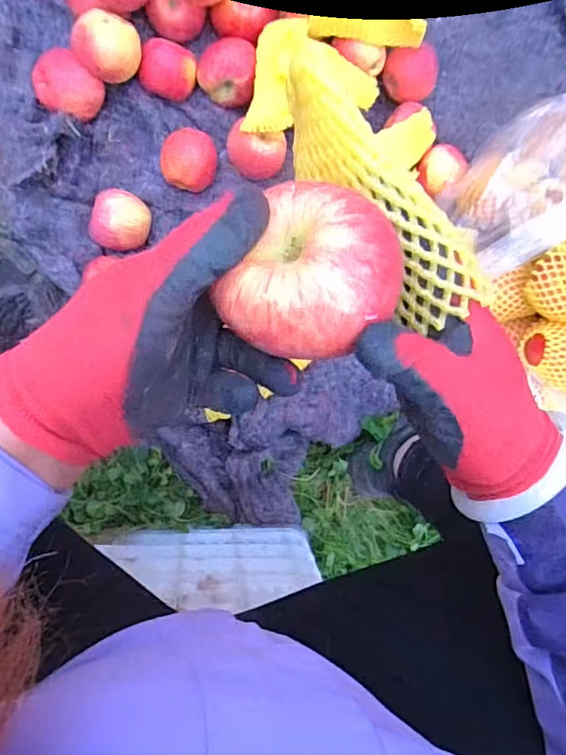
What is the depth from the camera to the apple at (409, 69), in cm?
75.6
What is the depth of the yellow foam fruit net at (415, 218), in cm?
26.5
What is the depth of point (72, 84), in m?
0.672
